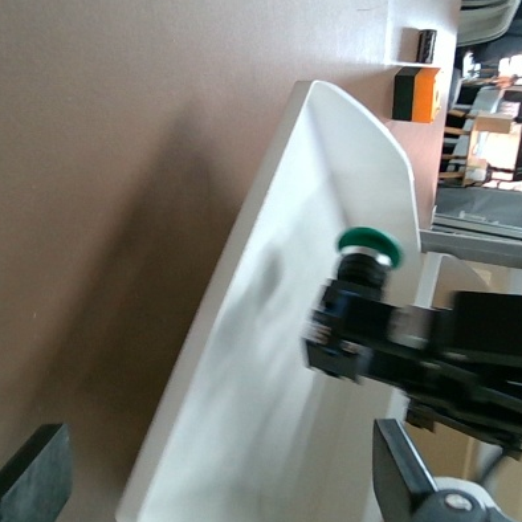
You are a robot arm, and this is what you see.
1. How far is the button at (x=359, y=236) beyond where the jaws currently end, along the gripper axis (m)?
Roughly 0.186 m.
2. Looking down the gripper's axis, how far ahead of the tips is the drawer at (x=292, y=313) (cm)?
Roughly 20.8 cm.
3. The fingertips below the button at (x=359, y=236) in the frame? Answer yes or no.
Yes.
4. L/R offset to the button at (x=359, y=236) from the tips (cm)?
7.9 cm right.
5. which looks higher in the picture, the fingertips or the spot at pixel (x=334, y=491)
The fingertips.
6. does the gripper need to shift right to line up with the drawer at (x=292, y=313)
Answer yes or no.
Yes.
